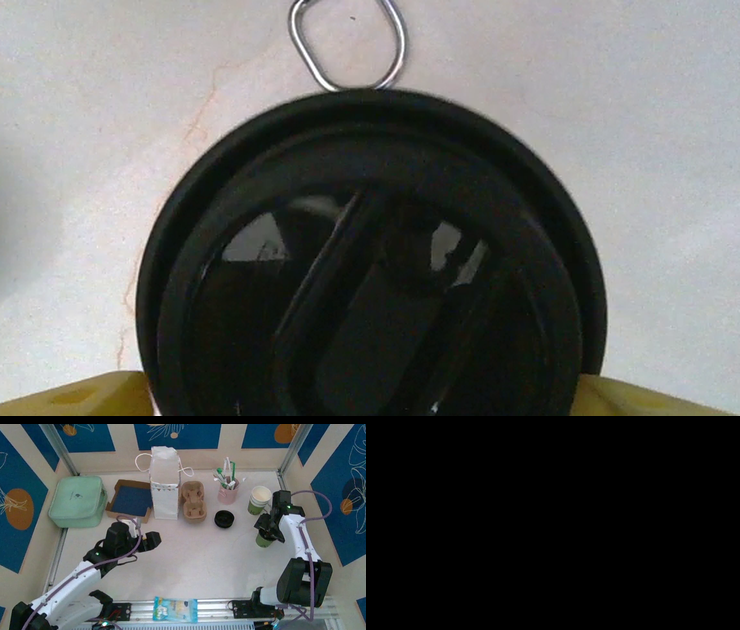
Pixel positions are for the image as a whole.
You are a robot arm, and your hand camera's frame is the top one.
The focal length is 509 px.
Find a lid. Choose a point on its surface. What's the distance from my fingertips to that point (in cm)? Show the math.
Where the fingertips would meet: pixel (359, 398), depth ≈ 9.4 cm
Lid: pixel (375, 308), depth ≈ 8.5 cm
Forward = object depth − fingertip depth = 8.5 − 9.4 = -0.9 cm
Right of the fingertips ≈ 0.2 cm
Down from the fingertips ≈ -1.8 cm
Total distance = √(forward² + right² + down²) = √((-0.9)² + 0.2² + (-1.8)²) = 2.0 cm
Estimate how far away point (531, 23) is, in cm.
18.9
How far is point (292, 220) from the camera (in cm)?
8.2
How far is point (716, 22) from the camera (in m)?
0.186
